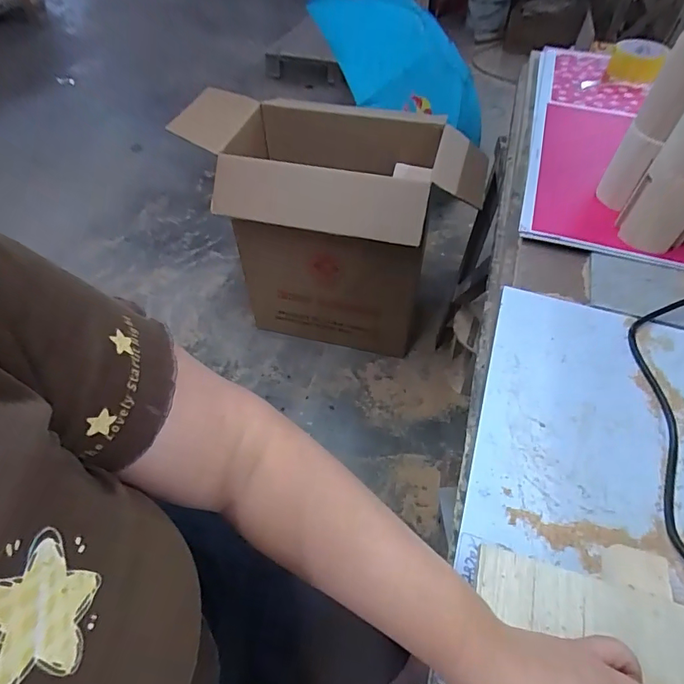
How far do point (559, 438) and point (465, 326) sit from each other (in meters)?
0.803

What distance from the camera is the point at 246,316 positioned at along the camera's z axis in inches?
58.91

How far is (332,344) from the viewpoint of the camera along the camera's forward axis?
1.392 m

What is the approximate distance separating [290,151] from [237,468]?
104.6 cm

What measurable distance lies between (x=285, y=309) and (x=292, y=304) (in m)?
0.038

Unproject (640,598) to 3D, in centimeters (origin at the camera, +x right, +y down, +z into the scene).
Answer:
(21.0, 18.0, 31.5)

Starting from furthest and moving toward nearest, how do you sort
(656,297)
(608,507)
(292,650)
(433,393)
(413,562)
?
(433,393), (656,297), (292,650), (608,507), (413,562)

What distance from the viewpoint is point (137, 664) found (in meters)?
0.182

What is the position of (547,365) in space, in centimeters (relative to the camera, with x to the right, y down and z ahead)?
(22.0, 2.5, 47.9)

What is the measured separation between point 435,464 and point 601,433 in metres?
0.754

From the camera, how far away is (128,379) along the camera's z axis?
0.694ft

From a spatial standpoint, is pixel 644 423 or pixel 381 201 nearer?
pixel 644 423

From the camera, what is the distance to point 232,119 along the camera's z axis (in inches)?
42.01

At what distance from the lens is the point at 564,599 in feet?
1.019

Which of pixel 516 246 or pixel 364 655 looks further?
pixel 516 246

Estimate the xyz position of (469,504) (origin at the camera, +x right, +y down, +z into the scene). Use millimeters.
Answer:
(108, 138, 378)

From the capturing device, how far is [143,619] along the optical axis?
0.191 meters

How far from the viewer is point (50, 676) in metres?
0.148

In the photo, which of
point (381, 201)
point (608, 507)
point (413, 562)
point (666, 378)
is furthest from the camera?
point (381, 201)

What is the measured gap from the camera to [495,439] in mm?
420

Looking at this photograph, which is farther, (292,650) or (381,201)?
(381,201)

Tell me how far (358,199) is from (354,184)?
0.033 metres

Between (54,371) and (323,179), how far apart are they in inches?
33.17
